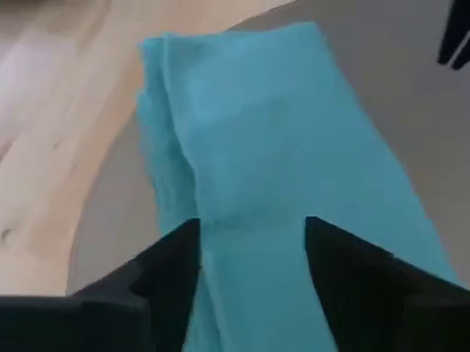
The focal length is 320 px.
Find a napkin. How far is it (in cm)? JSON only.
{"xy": [281, 147], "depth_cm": 17.0}
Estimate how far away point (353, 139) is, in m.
0.182
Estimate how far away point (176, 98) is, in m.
0.197
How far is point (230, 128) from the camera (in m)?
0.180
